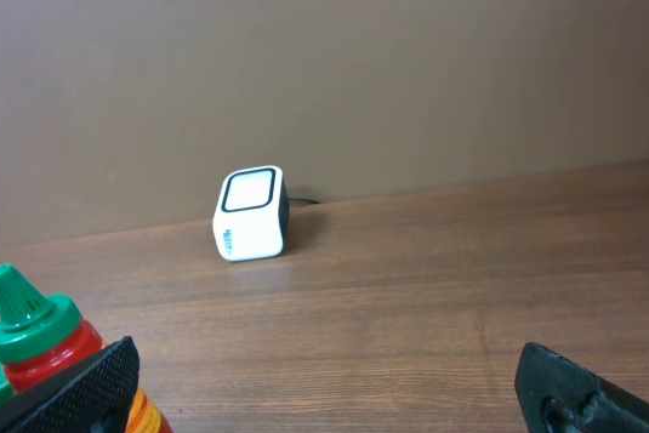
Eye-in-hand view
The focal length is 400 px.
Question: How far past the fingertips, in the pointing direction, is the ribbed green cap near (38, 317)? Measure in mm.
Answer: 78 mm

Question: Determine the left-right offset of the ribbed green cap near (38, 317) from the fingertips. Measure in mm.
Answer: left: 140 mm

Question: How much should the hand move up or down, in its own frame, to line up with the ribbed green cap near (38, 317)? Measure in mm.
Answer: down: 51 mm

